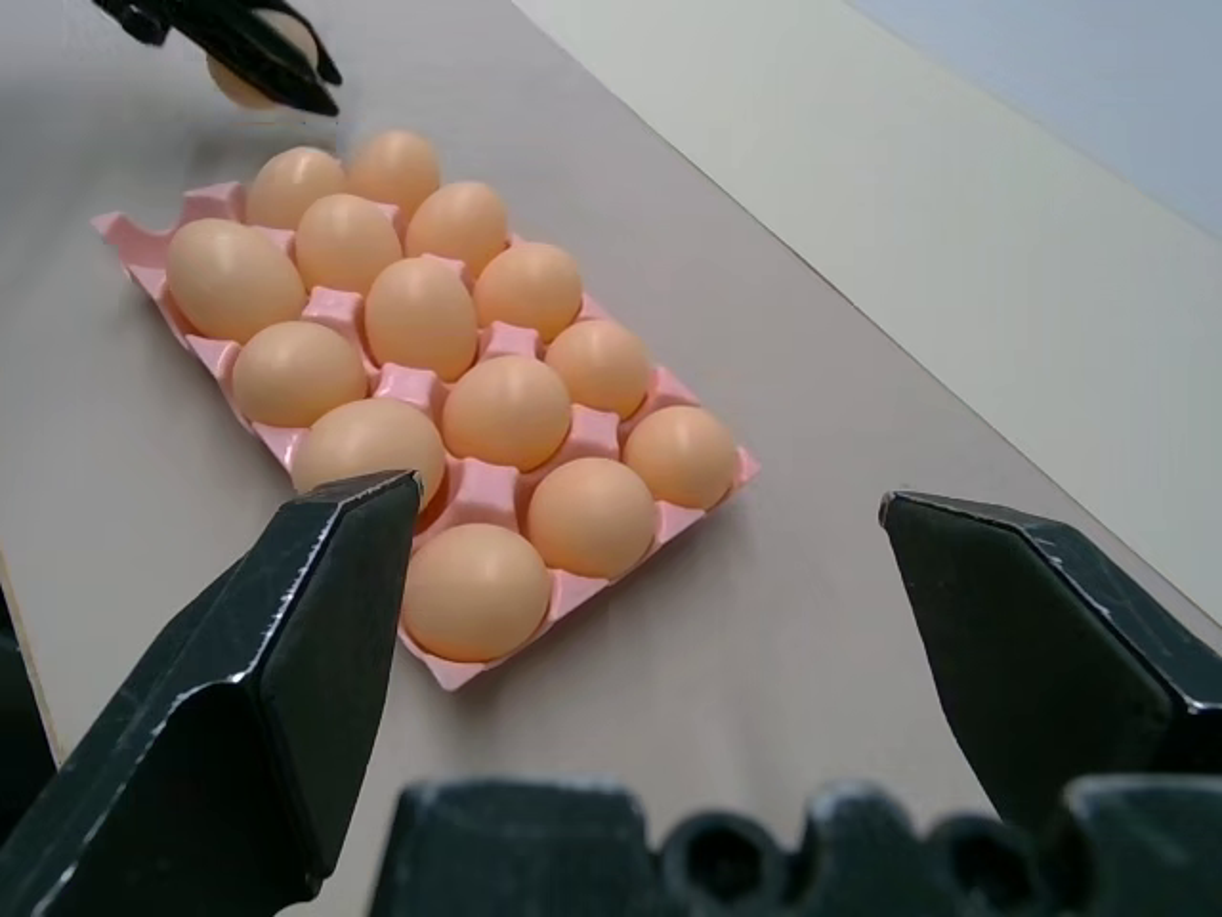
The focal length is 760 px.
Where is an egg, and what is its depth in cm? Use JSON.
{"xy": [478, 591], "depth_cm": 20.4}
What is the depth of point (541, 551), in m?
0.227
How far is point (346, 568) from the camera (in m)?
0.072
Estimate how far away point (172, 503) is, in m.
0.240
